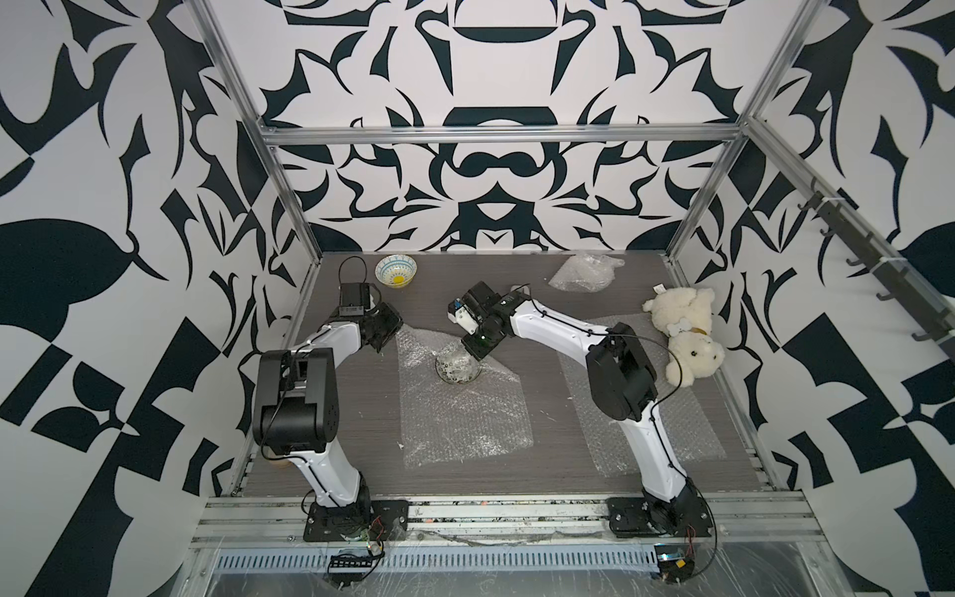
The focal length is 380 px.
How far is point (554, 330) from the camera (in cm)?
63.8
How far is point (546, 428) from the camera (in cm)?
88.0
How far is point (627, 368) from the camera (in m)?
0.596
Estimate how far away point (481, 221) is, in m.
1.169
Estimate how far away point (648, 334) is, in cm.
103.5
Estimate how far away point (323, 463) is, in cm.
54.2
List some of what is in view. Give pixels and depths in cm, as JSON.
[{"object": "yellow centre patterned bowl", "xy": [397, 270], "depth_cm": 116.0}]
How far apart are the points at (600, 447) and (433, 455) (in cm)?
36.9
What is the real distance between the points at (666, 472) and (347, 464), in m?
0.533
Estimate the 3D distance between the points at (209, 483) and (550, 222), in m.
1.078
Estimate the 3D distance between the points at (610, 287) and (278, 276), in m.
0.940
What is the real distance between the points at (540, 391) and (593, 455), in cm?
18.2
